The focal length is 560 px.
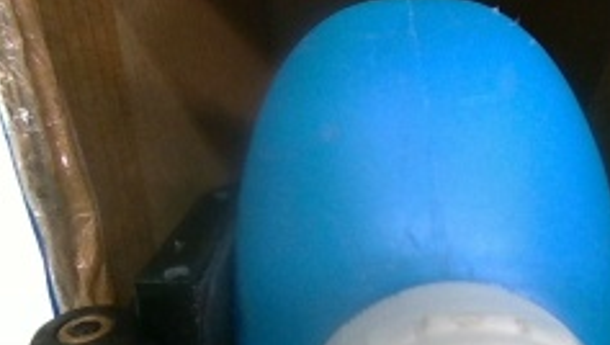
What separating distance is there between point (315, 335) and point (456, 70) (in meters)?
0.04

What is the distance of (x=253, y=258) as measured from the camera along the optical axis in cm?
8.1

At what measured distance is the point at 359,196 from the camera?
0.07 metres

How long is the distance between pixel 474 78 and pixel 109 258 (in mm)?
59

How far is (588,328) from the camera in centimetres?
7.0

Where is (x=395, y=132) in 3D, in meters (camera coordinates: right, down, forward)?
(0.012, -0.005, 0.073)

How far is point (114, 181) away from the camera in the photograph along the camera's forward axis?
90 mm

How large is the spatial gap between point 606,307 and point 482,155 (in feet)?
0.09

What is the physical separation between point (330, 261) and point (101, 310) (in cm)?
3.0

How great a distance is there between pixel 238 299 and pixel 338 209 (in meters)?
0.02

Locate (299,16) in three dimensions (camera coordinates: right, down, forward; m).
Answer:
(-0.001, -0.064, 0.233)

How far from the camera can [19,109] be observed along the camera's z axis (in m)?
0.08

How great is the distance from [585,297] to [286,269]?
0.04 m

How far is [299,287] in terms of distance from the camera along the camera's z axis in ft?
0.25

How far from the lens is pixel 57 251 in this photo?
0.08 meters

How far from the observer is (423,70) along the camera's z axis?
7.4 cm

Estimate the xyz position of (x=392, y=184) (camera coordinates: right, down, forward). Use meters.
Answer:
(0.011, 0.002, 0.071)

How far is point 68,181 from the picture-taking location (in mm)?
82
